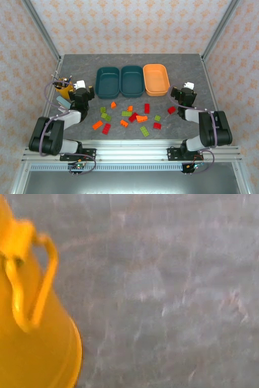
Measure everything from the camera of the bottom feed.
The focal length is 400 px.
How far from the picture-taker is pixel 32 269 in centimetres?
17.0

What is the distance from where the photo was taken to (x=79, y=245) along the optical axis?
290 millimetres

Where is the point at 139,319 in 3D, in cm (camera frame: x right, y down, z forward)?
(0.7, 1.7, 24.1)

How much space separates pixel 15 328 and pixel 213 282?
12.9 centimetres

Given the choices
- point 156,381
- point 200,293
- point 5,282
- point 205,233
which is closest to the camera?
point 5,282

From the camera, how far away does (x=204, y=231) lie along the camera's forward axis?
27.5 centimetres

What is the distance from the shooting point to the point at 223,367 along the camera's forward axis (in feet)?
0.695

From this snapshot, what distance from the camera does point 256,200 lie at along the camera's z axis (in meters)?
0.283

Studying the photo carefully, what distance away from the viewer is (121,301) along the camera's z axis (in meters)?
0.252

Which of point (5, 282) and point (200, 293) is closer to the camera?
point (5, 282)

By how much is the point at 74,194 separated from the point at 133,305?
0.129m

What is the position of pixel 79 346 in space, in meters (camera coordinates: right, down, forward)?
(-0.028, 0.031, 0.234)

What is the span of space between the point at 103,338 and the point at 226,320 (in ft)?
0.237

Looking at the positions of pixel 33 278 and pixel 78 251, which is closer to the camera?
pixel 33 278

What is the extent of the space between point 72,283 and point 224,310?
102 mm

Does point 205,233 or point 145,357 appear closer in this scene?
point 145,357

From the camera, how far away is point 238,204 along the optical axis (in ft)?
0.934

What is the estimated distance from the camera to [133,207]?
12.00 inches

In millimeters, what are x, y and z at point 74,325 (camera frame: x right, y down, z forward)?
(-32, 20, 240)

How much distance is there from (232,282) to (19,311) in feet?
0.451

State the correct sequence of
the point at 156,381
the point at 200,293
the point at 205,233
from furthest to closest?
the point at 205,233, the point at 200,293, the point at 156,381

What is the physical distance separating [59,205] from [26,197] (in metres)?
0.034

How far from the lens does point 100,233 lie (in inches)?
11.57
